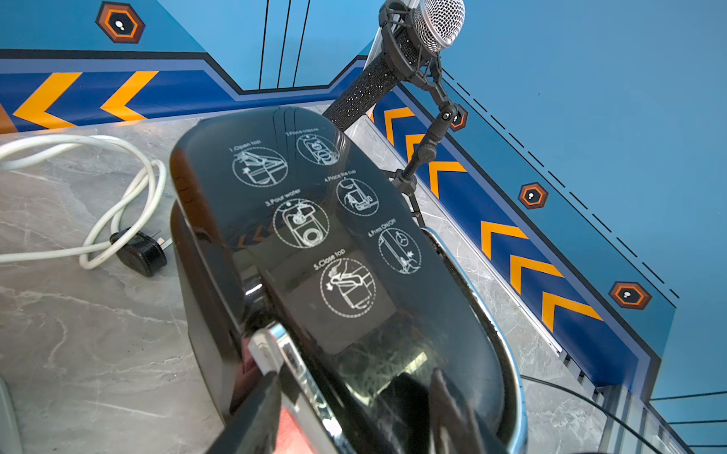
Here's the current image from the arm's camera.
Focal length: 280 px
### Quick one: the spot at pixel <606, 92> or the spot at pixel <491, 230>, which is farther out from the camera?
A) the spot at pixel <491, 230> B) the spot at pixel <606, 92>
A

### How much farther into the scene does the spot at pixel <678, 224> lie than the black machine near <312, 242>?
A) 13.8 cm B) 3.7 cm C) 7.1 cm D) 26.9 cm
D

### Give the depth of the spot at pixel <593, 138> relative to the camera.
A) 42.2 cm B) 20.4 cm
A

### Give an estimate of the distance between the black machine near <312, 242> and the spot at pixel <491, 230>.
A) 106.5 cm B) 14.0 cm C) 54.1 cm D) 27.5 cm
C

